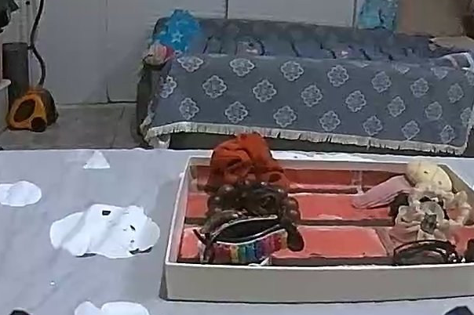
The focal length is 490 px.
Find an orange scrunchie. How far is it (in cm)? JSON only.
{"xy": [242, 159], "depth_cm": 53.3}
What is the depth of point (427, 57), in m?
3.02
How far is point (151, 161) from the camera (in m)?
0.64
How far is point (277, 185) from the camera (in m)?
0.53
